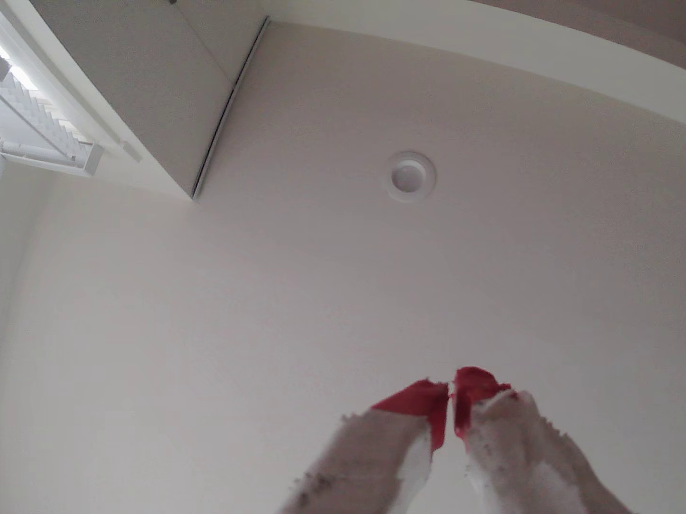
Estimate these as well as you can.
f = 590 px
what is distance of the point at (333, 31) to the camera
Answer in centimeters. 59.1 centimeters
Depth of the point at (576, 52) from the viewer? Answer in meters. 0.504 meters
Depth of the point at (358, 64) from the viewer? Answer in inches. 22.7 inches
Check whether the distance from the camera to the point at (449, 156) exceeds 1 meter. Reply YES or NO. NO
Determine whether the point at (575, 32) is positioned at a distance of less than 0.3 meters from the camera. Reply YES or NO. NO
